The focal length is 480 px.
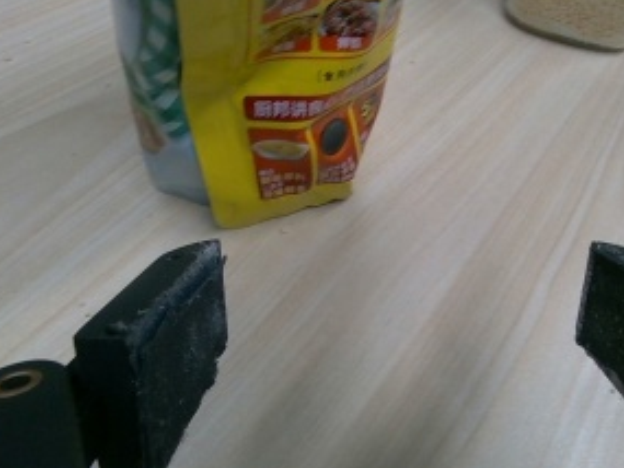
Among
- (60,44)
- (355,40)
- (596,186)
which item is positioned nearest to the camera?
(355,40)

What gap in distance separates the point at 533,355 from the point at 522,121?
10.5 cm

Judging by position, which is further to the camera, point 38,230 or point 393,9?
point 38,230

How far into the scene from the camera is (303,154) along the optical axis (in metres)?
0.14

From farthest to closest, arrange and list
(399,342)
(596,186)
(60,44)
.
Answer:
(60,44) > (596,186) > (399,342)

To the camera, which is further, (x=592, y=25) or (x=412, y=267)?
(x=592, y=25)

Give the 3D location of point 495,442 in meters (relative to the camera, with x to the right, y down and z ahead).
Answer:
(0.049, 0.056, 0.121)

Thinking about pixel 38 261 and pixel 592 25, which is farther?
pixel 592 25

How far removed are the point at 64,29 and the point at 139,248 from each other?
126 mm

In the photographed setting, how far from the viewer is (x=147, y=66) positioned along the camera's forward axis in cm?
10.7

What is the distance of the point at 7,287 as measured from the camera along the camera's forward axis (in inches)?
5.70

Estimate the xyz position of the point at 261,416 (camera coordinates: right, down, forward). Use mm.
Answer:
(-13, 48, 125)

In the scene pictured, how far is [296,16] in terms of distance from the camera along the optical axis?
4.04 inches

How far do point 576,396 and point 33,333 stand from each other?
6.02 inches

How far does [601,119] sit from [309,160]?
0.468ft

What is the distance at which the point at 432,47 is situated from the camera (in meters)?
0.22

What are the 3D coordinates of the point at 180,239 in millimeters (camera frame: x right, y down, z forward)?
(-41, 2, 156)

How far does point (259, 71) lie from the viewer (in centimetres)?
11.5

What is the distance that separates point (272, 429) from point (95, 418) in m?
0.07

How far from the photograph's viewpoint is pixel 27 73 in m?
0.20

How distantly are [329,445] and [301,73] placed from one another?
0.308 ft

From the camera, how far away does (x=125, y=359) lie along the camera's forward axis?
0.06m

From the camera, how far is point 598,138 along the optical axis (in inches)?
7.44
